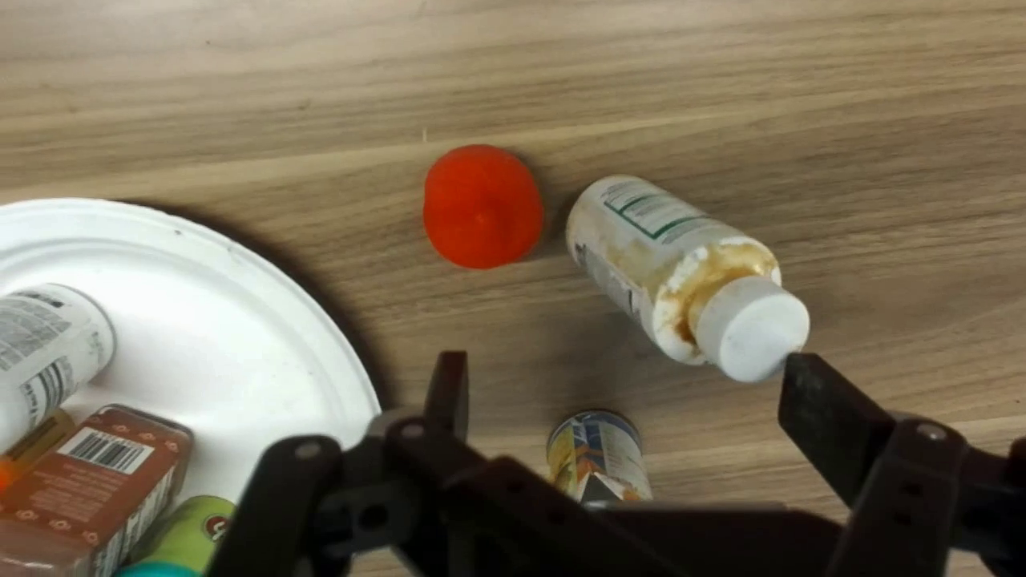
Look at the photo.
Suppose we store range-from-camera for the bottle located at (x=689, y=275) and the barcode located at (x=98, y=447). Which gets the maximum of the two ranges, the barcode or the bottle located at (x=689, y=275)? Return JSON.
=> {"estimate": "the barcode"}
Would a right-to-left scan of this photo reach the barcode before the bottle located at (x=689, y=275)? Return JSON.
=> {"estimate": "no"}
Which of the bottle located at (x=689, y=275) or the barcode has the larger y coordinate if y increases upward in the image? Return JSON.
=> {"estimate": "the bottle"}
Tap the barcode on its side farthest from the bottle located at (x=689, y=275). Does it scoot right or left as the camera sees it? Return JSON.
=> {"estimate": "right"}
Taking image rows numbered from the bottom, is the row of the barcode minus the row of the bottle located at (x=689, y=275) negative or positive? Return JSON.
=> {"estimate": "negative"}
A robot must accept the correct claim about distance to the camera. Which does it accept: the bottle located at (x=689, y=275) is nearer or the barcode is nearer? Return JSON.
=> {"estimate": "the bottle is nearer"}
